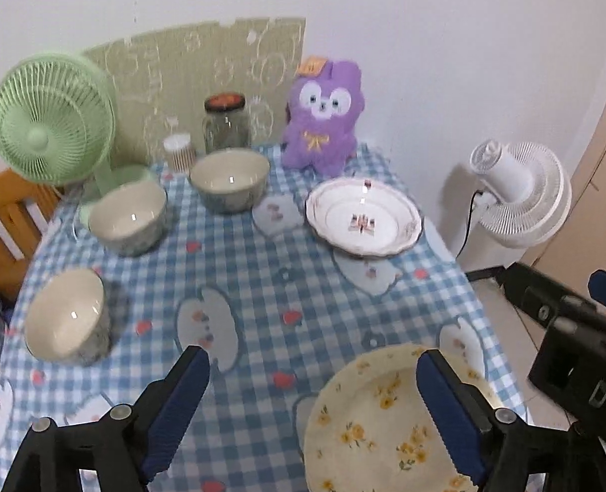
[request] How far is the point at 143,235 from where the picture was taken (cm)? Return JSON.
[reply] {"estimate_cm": 36.8}
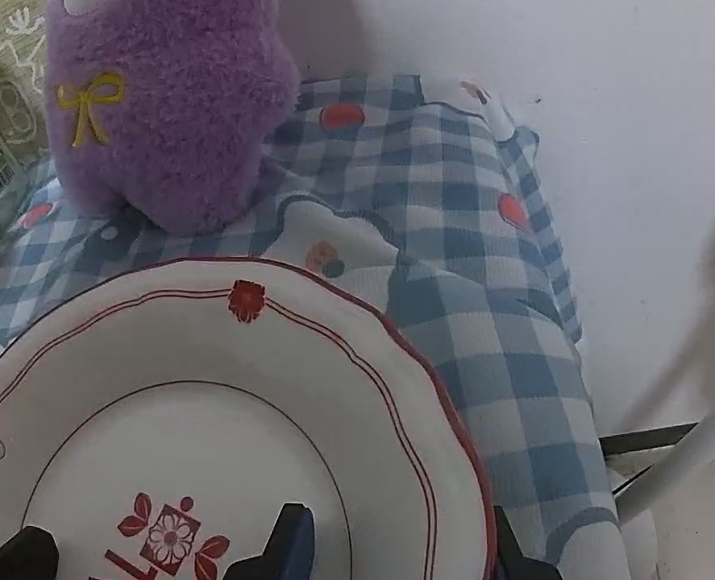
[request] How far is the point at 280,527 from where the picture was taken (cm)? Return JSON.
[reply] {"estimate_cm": 10.1}
